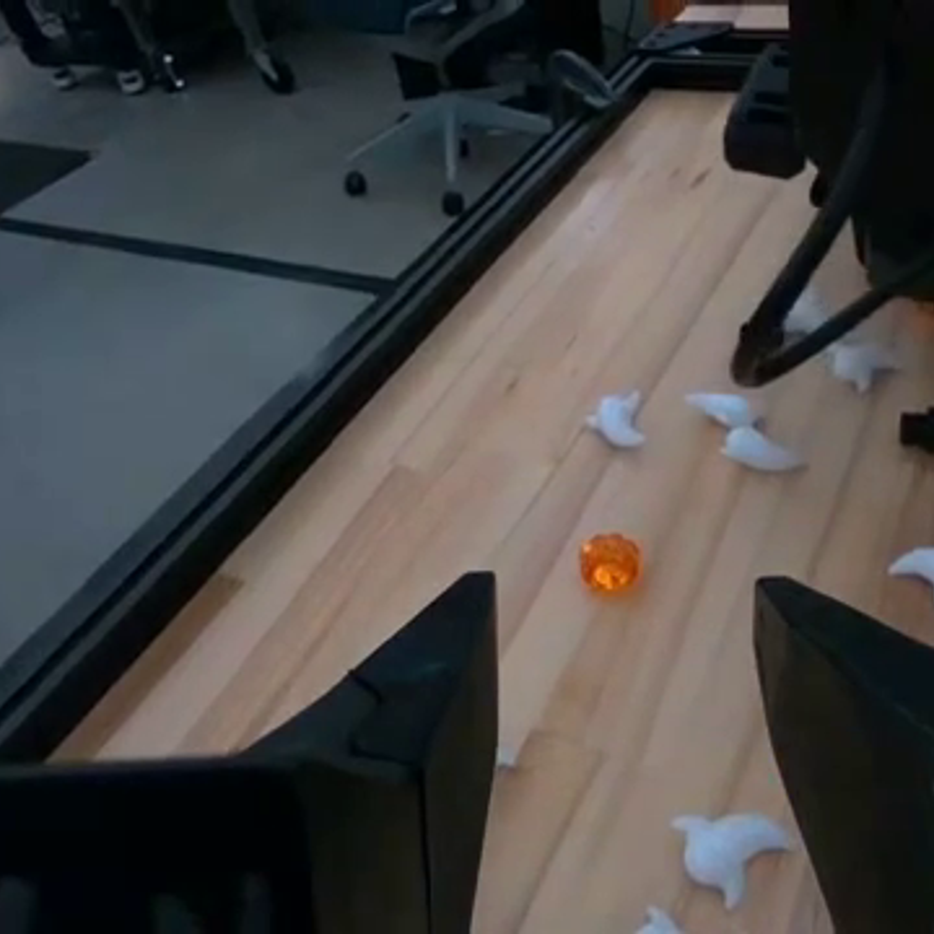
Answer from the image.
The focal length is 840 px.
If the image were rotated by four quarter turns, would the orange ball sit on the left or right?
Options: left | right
right
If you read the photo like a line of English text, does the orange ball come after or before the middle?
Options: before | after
after
